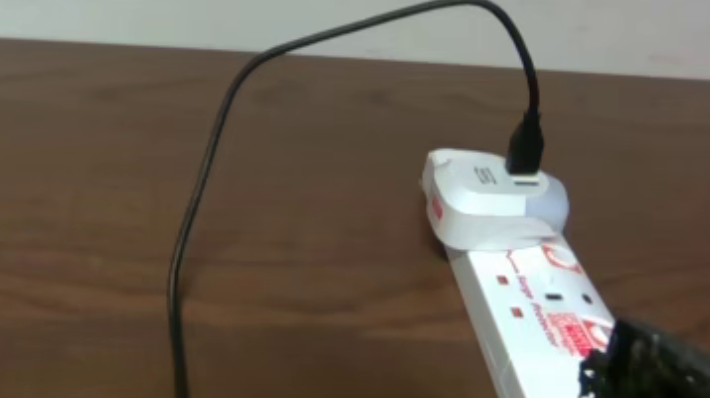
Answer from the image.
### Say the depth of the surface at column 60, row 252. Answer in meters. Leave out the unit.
0.347

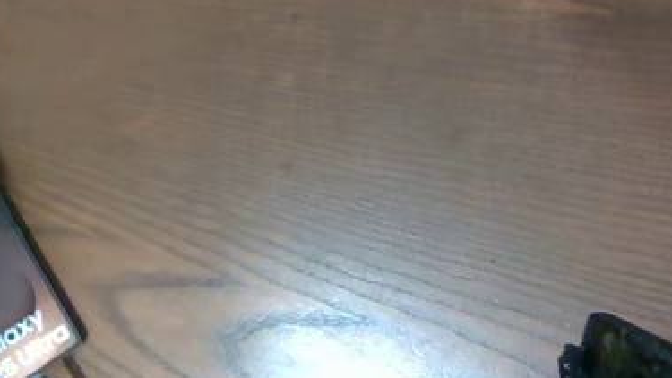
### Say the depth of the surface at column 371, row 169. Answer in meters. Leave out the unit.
0.328

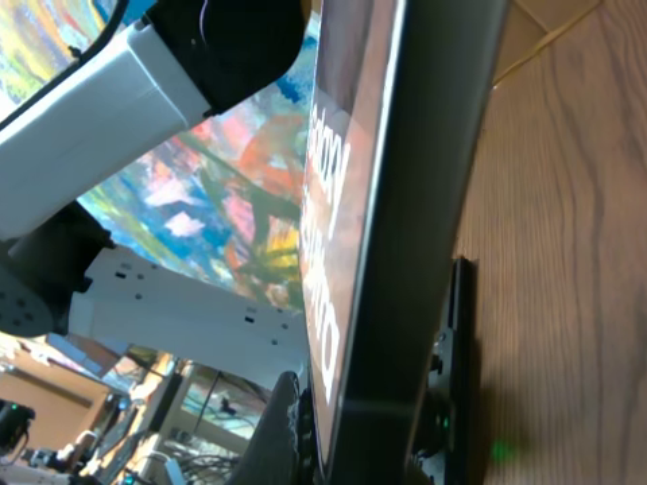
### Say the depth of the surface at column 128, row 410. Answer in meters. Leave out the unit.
1.944

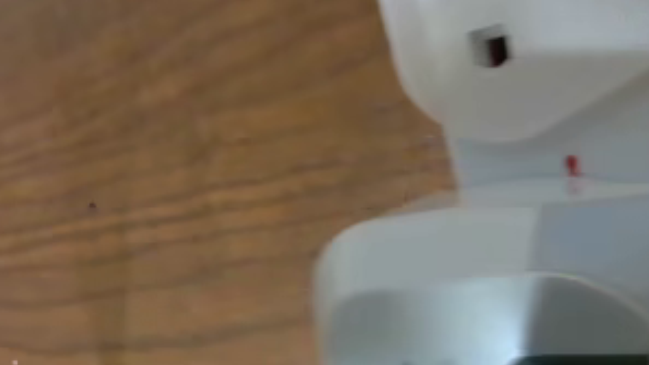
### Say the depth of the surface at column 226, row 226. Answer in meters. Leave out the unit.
0.191

